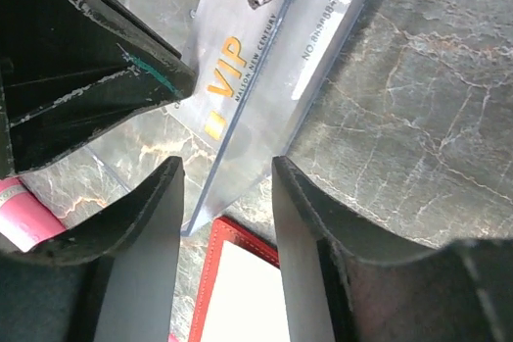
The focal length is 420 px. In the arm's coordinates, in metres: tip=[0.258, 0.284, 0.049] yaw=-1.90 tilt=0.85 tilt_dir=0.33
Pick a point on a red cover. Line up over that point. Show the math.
Red cover: pixel (226, 231)
Where the gripper would land: (271, 142)
Gap right in the image ≈ -0.029 m
Gap up in the image ≈ -0.054 m
Image right, in the arm's axes = (cos(yaw), sin(yaw)) = (cos(-1.90), sin(-1.90)) = (-0.323, -0.946)
Image up, in the arm's axes = (-sin(yaw), cos(yaw)) = (0.946, -0.323)
Move = gap right * image right + gap up * image up = -0.029 * (-0.323, -0.946) + (-0.054) * (0.946, -0.323) = (-0.042, 0.045) m
Goal = tip + move = (0.258, 0.284) + (-0.042, 0.045) = (0.216, 0.329) m
Length of the move = sqrt((-0.042)^2 + 0.045^2) = 0.062 m
Already lined up (within 0.02 m)? 0.062 >= 0.02, so no
